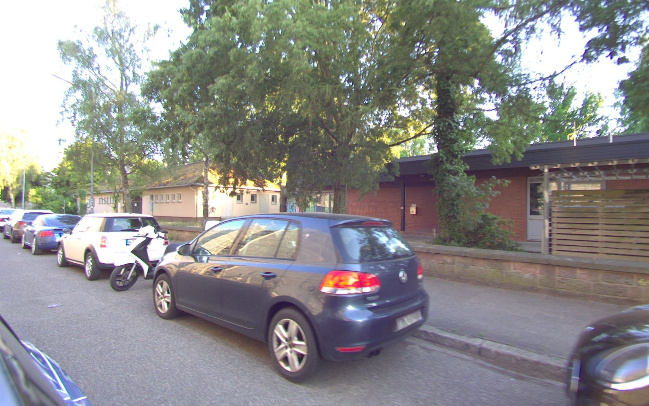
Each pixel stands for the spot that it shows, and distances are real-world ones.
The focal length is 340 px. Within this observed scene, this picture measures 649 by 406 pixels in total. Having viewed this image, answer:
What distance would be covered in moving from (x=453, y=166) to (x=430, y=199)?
36.0 feet

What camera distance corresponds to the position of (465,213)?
32.7ft

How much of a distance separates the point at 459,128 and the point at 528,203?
6.83m

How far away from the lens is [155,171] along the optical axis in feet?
84.9

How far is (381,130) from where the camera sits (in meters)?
10.2

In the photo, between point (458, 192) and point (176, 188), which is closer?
point (458, 192)

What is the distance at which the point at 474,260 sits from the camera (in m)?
6.27

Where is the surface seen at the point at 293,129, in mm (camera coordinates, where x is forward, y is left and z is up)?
(10870, 828, 2261)

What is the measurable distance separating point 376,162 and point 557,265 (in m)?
4.73

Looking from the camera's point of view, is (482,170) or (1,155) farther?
(1,155)

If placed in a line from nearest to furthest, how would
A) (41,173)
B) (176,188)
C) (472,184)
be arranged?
(472,184)
(176,188)
(41,173)

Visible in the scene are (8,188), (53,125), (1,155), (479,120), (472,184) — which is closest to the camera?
(472,184)

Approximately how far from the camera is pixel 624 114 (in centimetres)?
3080

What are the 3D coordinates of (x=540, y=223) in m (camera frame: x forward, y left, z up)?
(14.75, -9.65, -0.92)

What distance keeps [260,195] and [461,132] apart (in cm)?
2479

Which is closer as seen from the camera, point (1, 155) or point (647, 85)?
point (647, 85)

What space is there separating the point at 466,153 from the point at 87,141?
77.6 feet

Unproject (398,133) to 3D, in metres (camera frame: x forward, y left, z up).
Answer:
(20.05, -4.70, 3.97)

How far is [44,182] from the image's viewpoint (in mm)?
57130

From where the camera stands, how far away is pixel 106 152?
22274 millimetres

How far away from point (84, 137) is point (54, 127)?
1.67 m

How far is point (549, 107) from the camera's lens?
733cm

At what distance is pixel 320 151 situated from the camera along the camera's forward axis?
44.4 ft
